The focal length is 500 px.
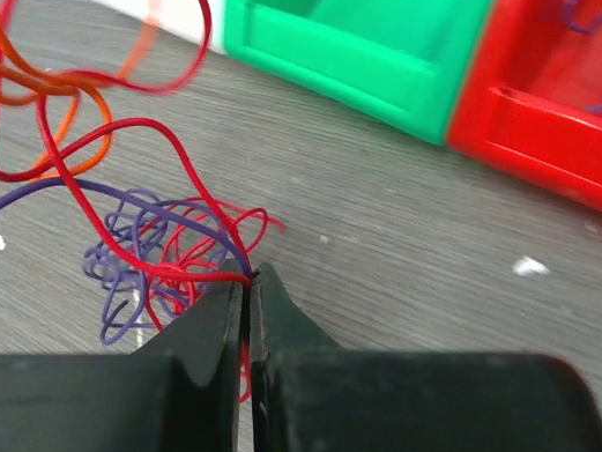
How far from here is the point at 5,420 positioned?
3.0 cm

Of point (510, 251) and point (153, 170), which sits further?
point (153, 170)

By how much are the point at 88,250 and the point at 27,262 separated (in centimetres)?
4.3

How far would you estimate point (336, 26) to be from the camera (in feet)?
0.880

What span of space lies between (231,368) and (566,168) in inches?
5.84

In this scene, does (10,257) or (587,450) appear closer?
(587,450)

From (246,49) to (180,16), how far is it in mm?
50

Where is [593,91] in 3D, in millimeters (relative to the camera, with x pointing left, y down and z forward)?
(-121, -56, 217)

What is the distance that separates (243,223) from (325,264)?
47 mm

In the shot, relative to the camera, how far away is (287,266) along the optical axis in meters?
0.229

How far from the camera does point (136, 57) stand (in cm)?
30.7

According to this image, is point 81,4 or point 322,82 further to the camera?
point 81,4

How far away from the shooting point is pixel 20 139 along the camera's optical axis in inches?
12.23

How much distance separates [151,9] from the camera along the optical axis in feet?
0.887

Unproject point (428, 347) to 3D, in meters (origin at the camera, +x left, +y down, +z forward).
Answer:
(-0.049, 0.047, 0.201)

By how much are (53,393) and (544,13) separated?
0.665ft

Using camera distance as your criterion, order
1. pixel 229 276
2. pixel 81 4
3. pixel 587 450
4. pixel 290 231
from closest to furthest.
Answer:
pixel 587 450 → pixel 229 276 → pixel 290 231 → pixel 81 4

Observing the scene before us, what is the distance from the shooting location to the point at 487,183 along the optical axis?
0.716 ft

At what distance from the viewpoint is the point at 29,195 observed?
29.0 cm

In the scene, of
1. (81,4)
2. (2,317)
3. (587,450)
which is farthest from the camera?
(81,4)

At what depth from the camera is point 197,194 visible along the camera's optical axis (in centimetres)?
25.6

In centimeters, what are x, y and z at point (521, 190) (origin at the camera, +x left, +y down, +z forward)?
(-9.0, -1.5, 21.4)

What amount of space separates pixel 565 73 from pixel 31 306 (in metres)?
0.284
